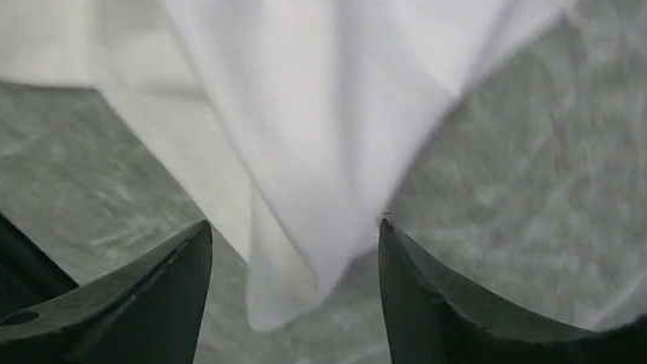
Going 9.9 cm along the direction the fingers point: short of the white cloth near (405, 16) still? Reply YES or NO.
YES.

Compute the lateral displacement of the white cloth from the center of the fingertips. Give it in cm.
Right 5.5 cm.

